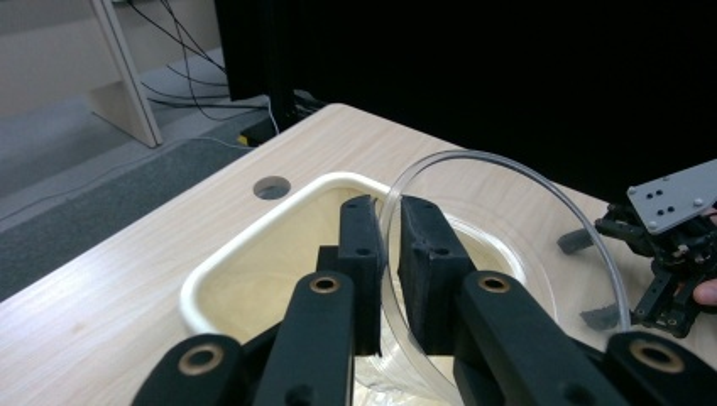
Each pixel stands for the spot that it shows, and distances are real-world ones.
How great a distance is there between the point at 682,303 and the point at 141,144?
1.92 metres

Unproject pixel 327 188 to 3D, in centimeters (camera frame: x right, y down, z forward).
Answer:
(-2.4, -1.1, 27.6)

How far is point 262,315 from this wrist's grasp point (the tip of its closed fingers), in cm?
19.0

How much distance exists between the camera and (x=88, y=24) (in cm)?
128.6

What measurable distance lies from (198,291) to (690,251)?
38.0cm

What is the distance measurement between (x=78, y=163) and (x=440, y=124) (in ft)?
5.02

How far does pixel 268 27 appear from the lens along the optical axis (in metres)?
1.41

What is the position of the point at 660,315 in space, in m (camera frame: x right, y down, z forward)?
(0.261, 0.097, 0.315)

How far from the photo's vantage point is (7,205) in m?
1.37

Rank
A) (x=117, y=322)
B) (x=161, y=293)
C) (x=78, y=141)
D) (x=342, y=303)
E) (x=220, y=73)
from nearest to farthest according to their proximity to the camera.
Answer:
(x=342, y=303) → (x=117, y=322) → (x=161, y=293) → (x=78, y=141) → (x=220, y=73)

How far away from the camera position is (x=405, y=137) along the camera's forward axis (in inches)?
23.63

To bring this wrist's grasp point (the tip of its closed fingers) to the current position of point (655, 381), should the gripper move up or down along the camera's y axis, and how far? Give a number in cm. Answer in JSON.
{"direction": "down", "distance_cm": 1.8}

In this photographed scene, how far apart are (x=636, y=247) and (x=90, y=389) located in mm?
524

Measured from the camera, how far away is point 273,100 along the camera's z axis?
1.64 m

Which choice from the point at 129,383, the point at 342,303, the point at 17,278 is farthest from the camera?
the point at 17,278

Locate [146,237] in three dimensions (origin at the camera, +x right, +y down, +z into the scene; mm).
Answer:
(-246, 40, 423)

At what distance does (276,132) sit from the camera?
177.1cm

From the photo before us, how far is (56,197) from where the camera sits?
4.643 feet

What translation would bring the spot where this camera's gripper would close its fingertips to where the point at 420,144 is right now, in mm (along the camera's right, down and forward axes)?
(89, -101, 474)

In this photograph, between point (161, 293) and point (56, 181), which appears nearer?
point (161, 293)

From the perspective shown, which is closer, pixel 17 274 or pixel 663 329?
pixel 663 329

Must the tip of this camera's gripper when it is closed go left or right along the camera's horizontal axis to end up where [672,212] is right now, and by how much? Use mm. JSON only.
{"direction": "right", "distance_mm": 249}

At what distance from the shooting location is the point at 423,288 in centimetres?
8.1

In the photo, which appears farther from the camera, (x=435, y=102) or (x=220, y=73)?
(x=220, y=73)

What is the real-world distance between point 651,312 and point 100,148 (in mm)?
1997

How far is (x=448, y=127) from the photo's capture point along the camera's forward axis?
3.862 ft

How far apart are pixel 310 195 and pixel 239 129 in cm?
168.8
